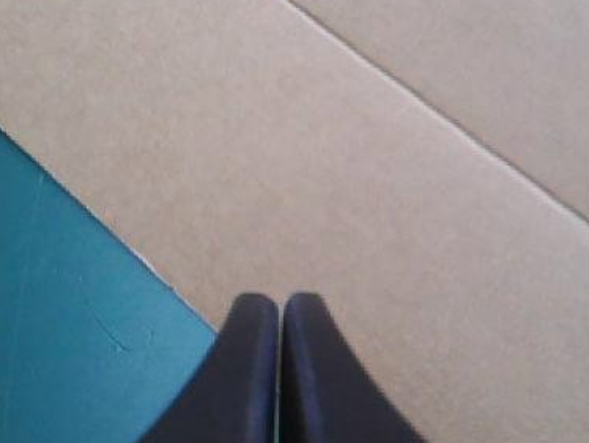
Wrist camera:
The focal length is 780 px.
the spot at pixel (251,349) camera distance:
0.100 m.
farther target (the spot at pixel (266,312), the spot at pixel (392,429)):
The spot at pixel (266,312).
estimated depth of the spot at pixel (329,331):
0.107 m.
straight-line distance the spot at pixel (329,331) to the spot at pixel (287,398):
0.011 m.
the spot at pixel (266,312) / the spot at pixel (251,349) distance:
0.011 m.
